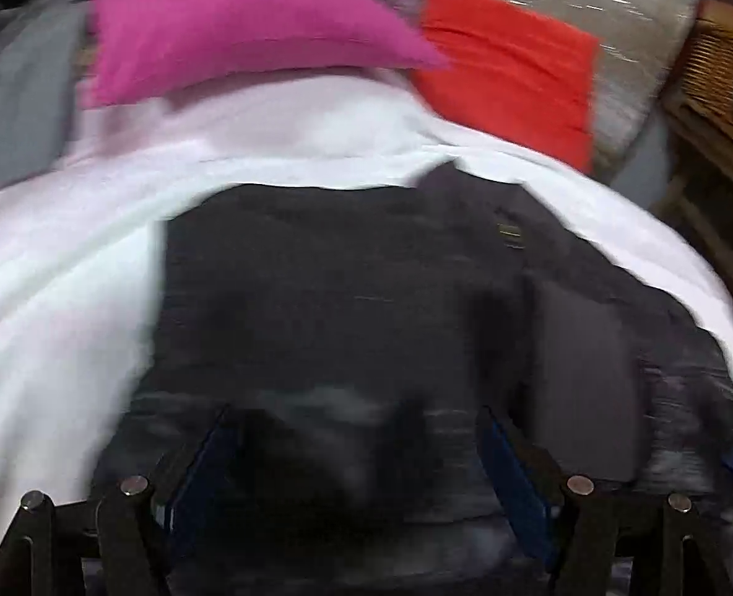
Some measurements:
the depth at point column 173, row 367?
(A) 8.7 cm
(B) 14.8 cm
(C) 5.1 cm
(D) 25.2 cm
Answer: B
depth from camera for point column 48, row 483
(A) 12.4 cm
(B) 22.9 cm
(C) 3.7 cm
(D) 6.8 cm
Answer: A
Distance from point column 173, row 367 to point column 48, row 483?
(A) 19.5 cm
(B) 5.4 cm
(C) 10.3 cm
Answer: C
depth of point column 619, row 114
(A) 101.0 cm
(B) 72.1 cm
Answer: B
